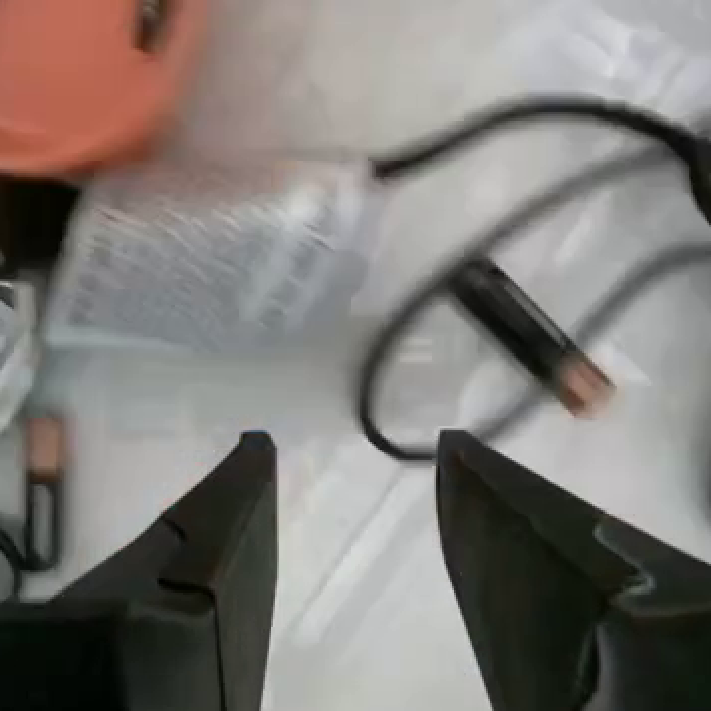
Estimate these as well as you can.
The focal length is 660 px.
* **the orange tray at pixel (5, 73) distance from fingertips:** 14.0 cm
